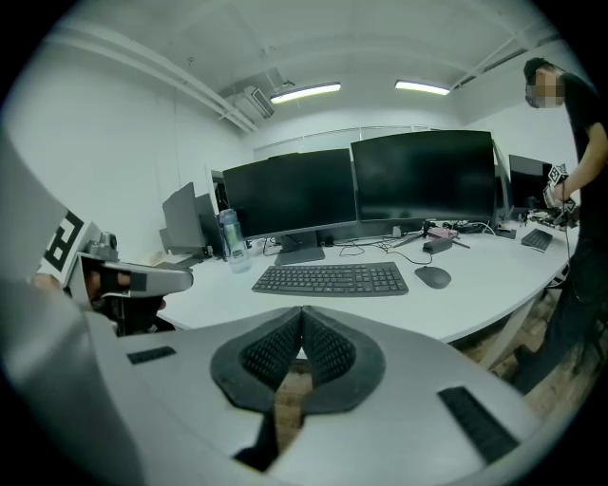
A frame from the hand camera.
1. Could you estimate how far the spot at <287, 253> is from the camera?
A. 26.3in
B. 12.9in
A
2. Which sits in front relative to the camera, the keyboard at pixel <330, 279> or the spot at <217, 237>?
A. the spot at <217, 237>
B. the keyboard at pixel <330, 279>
B
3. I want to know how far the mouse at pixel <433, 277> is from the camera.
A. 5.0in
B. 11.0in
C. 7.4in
B
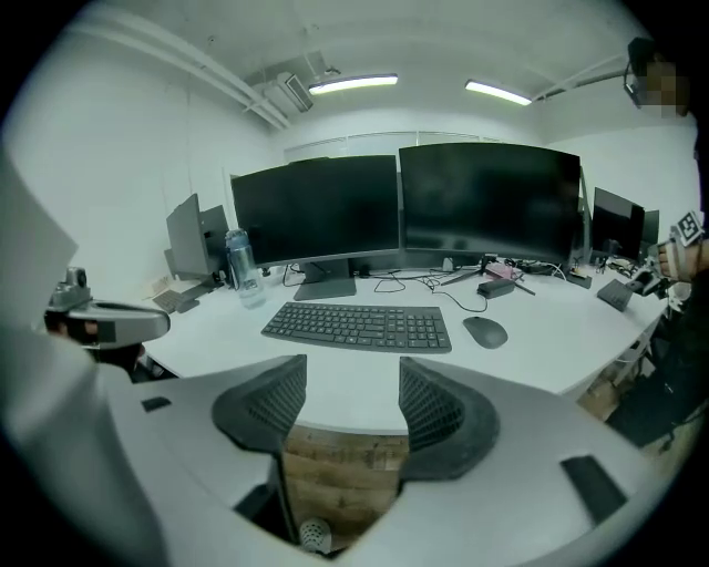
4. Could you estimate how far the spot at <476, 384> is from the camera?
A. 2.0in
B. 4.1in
A
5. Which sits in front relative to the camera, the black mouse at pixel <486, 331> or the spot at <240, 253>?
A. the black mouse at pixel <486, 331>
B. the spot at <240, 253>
A
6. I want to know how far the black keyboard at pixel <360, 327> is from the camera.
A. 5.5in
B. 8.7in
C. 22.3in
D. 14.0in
D
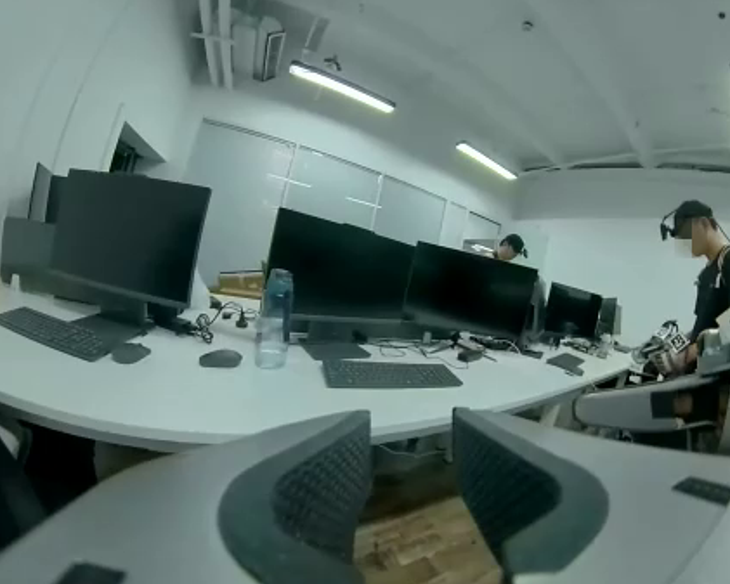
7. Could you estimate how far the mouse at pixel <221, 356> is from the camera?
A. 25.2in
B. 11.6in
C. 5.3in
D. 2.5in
A
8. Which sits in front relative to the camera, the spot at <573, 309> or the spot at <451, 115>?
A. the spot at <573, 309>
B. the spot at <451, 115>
A
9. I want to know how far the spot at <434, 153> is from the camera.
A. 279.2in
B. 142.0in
B
